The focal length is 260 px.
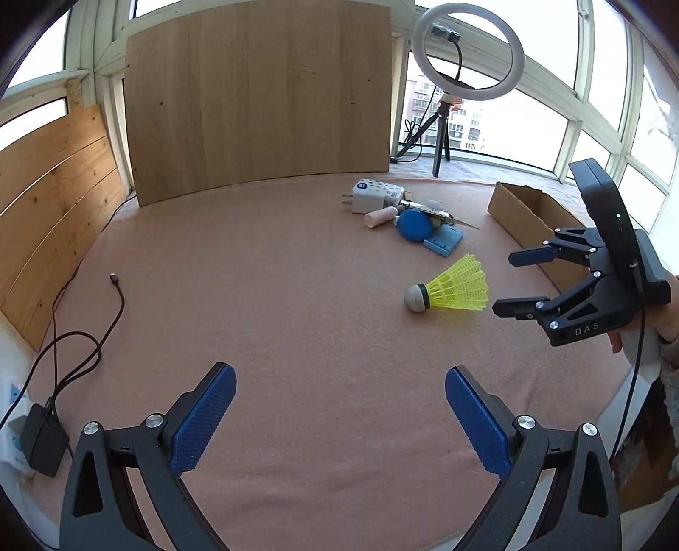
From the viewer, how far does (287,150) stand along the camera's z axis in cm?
45.2

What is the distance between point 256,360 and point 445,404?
0.16 m

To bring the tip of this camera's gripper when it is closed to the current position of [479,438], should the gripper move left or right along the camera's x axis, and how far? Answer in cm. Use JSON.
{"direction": "right", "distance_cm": 4.8}

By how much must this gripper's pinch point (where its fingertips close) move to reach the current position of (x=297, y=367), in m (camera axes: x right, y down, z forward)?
(-0.036, 0.031, 0.078)

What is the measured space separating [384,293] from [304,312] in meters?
0.09

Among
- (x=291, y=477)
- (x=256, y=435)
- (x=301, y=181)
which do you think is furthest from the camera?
(x=301, y=181)

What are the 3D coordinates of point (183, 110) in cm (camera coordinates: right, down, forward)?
(-29.9, -33.8, 34.1)

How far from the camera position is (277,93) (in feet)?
1.24

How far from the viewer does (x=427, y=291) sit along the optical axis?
9.56 inches

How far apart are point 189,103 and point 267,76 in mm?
158

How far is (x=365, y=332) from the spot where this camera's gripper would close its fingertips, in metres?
0.11

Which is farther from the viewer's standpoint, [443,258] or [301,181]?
[301,181]

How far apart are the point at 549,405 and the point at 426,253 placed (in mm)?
237

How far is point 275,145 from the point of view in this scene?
0.44 meters

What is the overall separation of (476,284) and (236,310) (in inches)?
9.45

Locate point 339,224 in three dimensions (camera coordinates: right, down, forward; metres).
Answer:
(-0.002, -0.091, 0.361)

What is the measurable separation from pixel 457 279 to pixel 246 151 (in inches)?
17.13

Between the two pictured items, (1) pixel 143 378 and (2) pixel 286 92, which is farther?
(2) pixel 286 92

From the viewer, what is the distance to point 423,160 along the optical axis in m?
0.62

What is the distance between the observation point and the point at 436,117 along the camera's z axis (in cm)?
50.3

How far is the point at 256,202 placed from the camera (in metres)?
0.40

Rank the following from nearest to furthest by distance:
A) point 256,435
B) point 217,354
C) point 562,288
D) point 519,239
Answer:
point 256,435
point 217,354
point 562,288
point 519,239

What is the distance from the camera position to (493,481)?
0.446 feet

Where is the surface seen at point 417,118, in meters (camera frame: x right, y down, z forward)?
(0.201, -0.445, 0.558)

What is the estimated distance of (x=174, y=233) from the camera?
1.119 feet

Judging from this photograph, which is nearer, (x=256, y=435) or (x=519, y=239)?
(x=256, y=435)

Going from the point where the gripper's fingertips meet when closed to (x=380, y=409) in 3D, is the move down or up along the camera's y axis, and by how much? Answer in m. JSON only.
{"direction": "down", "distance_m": 0.058}
